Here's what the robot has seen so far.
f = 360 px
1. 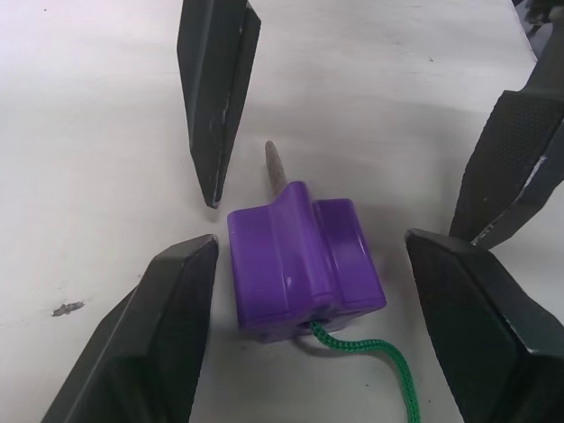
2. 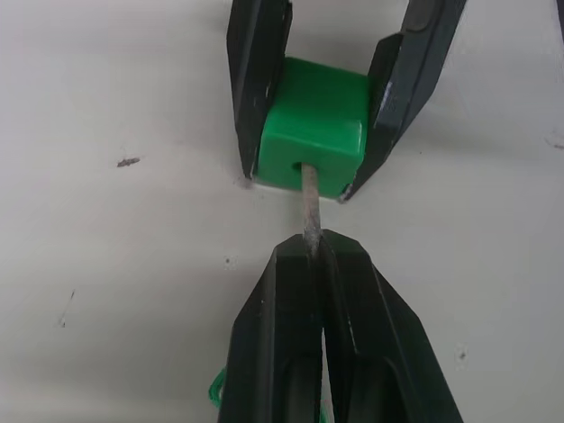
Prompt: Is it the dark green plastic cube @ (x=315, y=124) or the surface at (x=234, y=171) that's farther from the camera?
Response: The surface at (x=234, y=171)

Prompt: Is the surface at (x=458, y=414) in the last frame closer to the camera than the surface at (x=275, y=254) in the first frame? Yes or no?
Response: Yes

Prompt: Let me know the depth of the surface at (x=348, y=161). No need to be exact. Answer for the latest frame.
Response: 4 inches

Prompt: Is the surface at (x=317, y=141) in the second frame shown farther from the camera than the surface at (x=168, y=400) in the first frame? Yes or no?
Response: Yes

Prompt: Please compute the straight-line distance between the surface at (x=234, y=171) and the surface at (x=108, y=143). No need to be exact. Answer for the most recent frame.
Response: 2 inches

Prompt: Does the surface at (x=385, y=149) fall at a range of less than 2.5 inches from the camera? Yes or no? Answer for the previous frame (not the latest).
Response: No

